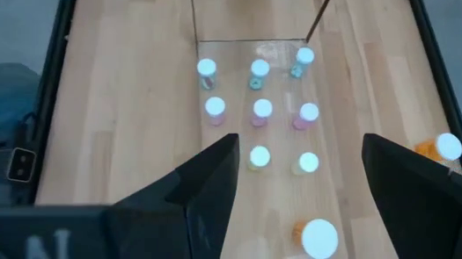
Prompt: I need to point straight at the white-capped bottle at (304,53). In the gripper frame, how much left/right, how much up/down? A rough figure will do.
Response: Aligning the claw with the white-capped bottle at (304,53) in the gripper's frame takes 4 cm to the right and 3 cm down.

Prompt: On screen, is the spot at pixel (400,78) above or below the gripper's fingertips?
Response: The spot at pixel (400,78) appears above the gripper's fingertips in the 2D image.

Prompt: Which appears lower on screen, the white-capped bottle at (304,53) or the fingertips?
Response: The fingertips are lower in the camera image.

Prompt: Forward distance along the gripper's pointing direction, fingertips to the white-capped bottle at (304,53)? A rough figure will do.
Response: Looks like 35 cm.

